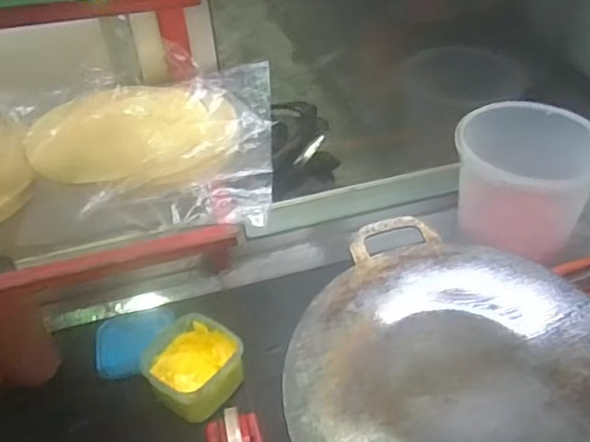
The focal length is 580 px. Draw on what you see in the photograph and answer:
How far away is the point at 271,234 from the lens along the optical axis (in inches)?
37.14

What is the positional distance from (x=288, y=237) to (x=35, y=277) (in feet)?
1.590

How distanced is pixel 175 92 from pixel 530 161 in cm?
55.8

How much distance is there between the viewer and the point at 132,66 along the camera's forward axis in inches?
26.93

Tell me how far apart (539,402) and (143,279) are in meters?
0.568

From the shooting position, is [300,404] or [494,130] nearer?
[300,404]

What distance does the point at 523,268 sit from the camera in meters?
0.625

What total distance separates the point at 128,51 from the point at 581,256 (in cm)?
71.8

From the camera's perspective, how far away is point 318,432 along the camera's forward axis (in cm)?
51.1

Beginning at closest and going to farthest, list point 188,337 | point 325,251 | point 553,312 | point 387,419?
point 387,419, point 553,312, point 188,337, point 325,251

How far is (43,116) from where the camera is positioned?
647mm

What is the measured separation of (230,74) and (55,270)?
32.1 cm

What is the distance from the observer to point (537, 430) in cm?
50.5

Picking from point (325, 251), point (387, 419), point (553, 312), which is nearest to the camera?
point (387, 419)

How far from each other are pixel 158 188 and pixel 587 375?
0.443m

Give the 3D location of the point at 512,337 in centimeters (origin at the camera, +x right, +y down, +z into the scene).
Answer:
(22.4, 12.0, 58.3)

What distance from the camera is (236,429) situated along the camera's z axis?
22.29 inches

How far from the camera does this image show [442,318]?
0.605 meters

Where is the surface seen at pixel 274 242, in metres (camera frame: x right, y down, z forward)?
(-0.030, 0.033, 0.931)

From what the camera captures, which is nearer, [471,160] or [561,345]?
[561,345]

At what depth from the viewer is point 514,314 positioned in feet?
1.947

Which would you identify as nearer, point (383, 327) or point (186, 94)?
point (383, 327)

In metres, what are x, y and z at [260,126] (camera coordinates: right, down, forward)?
(-0.035, -0.099, 0.607)
